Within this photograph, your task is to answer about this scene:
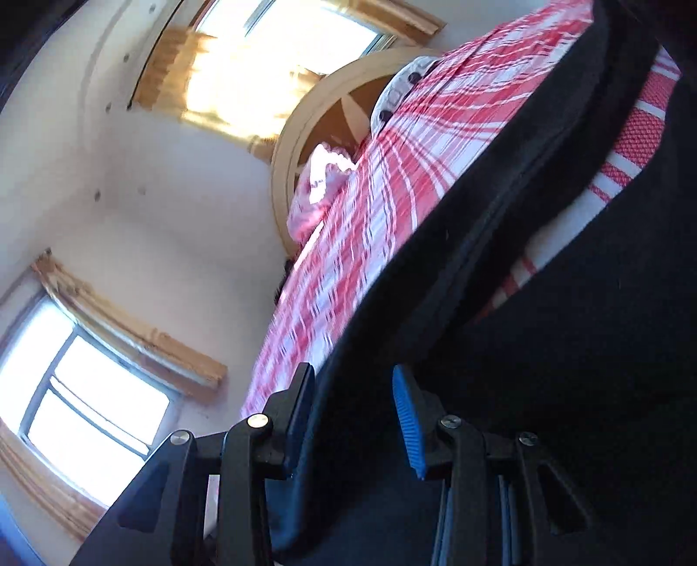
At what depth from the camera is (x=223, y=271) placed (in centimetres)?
222.5

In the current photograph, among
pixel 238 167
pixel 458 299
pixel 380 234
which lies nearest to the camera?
pixel 458 299

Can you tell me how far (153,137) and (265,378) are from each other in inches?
90.33

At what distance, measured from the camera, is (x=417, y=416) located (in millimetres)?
76

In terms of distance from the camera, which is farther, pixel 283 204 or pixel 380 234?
pixel 283 204

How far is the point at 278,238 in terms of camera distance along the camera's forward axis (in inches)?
80.51

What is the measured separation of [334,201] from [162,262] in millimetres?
1670

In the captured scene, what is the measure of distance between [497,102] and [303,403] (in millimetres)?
330

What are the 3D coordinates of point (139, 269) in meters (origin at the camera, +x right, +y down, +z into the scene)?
(-1.743, -0.250, 1.697)

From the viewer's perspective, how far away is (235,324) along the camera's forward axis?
1.965 m

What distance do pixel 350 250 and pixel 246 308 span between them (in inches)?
73.39

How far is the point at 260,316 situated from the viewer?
7.025ft

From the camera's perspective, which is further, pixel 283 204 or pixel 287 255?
pixel 287 255

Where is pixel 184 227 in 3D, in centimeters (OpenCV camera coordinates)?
(-148.5, -64.9, 200.5)

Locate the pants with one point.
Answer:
(548, 272)

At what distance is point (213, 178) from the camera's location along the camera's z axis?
175.2 centimetres

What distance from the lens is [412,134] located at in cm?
52.1

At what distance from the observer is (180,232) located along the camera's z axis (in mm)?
2035
